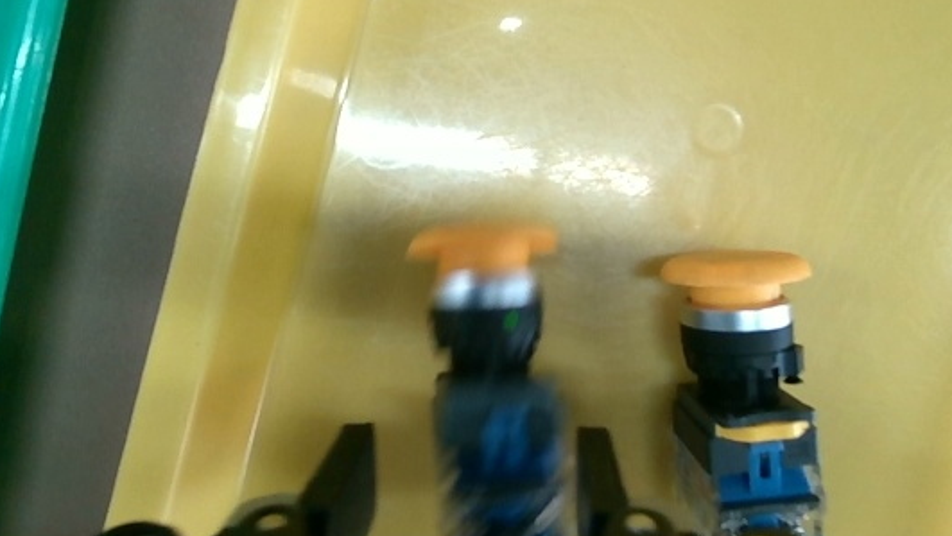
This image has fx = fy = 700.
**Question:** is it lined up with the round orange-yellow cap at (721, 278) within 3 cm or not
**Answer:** no

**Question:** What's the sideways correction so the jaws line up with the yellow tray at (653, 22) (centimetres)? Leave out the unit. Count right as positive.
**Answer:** +4.9

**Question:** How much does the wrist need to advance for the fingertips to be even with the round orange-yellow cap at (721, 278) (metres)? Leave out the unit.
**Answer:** 0.024

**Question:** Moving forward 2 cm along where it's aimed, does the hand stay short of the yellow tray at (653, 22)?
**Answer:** yes

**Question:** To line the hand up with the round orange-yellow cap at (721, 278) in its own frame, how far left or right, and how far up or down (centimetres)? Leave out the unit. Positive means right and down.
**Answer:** (+6.3, -4.0)

